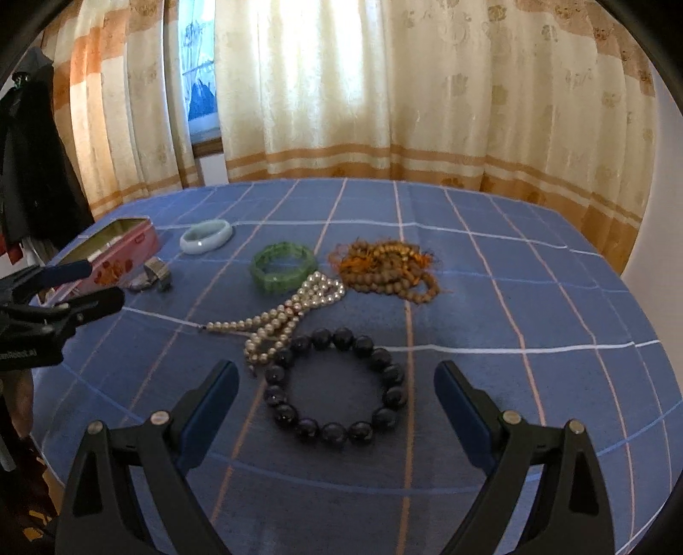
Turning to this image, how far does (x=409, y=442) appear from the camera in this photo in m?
0.116

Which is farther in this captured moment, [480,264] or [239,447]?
[480,264]

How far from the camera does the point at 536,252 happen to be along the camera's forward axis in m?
0.255

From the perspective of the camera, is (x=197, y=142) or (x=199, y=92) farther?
(x=199, y=92)

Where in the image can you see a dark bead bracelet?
[337,431]

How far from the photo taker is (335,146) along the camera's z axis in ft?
2.399

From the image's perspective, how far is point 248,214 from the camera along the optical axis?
363 mm

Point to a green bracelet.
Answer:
[278, 283]

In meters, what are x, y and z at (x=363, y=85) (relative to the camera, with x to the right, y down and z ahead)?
(0.092, -0.621, 0.602)

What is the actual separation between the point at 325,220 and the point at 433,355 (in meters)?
0.226

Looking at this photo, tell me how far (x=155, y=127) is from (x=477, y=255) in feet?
3.368

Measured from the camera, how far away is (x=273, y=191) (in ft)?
1.409

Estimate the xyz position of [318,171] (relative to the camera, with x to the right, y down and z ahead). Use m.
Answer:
(-0.044, -0.374, 0.751)

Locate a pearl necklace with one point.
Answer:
(295, 308)

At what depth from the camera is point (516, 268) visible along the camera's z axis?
230 millimetres

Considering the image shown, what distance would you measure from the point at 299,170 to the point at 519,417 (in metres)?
0.838

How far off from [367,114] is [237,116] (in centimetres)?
42.0

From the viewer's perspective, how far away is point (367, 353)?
0.528 ft

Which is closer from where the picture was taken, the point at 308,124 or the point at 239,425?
the point at 239,425

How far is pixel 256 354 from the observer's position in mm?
167

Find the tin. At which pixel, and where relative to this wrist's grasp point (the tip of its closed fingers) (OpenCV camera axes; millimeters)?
(124,252), offset (-268, -87, 124)
